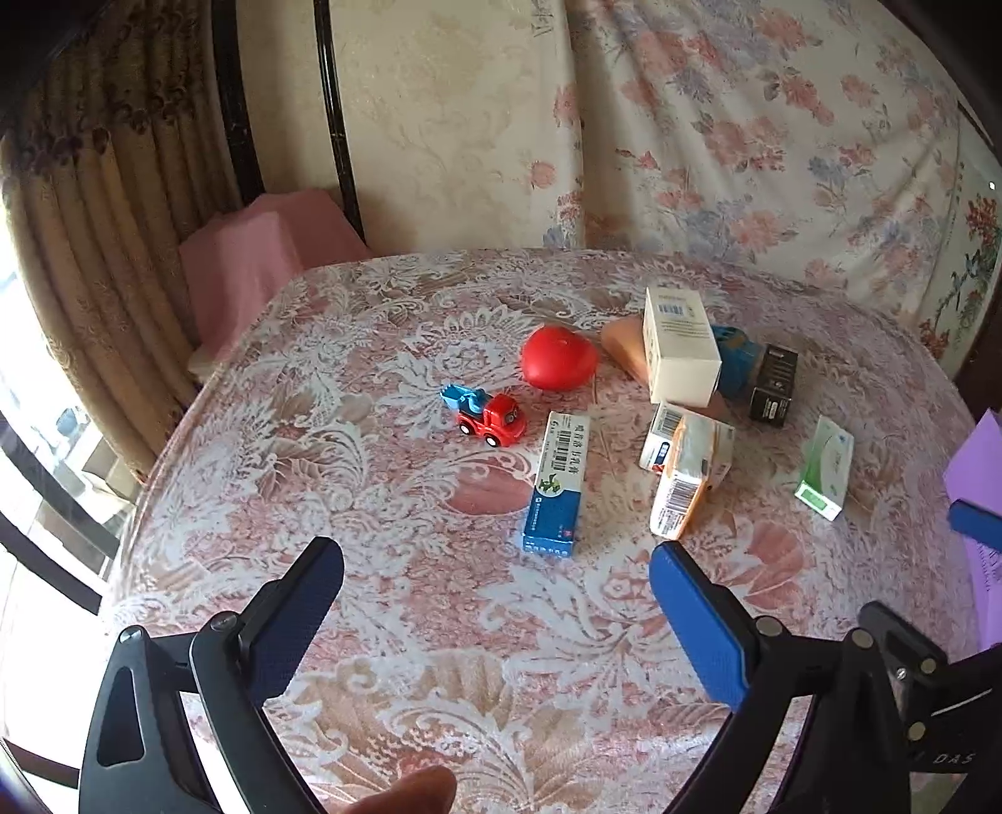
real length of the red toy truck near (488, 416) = 6.1 cm
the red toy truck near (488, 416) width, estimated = 3.5 cm
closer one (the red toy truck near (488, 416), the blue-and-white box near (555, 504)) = the blue-and-white box
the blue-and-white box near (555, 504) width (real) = 3.2 cm
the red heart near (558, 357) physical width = 6.7 cm
